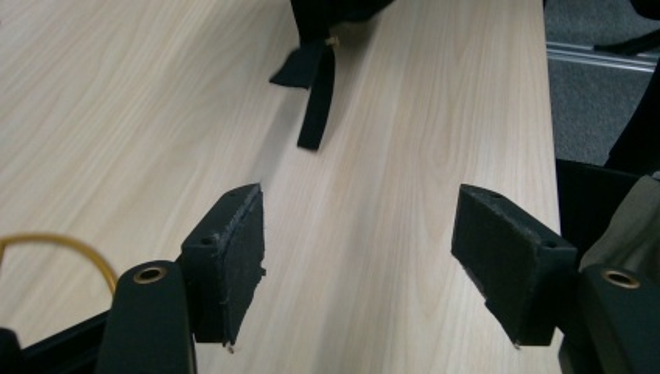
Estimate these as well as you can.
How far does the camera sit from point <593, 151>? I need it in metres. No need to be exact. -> Approx. 1.02 m
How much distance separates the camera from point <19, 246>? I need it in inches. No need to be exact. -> Approx. 8 in
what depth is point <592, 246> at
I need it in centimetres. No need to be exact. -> Approx. 29 cm
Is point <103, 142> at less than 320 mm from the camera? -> Yep
